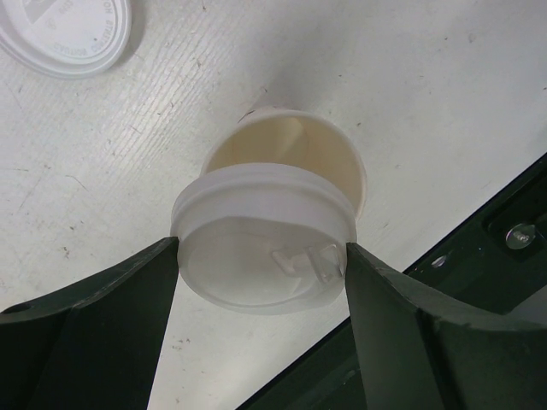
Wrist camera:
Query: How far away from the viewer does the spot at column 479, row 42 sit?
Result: Roughly 25.2 centimeters.
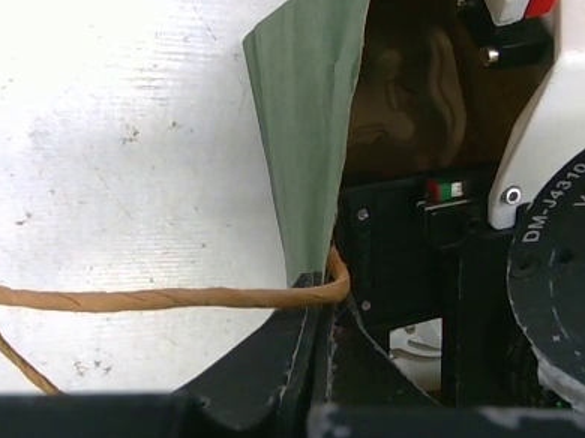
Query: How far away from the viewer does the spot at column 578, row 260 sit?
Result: Roughly 9.4 centimeters.
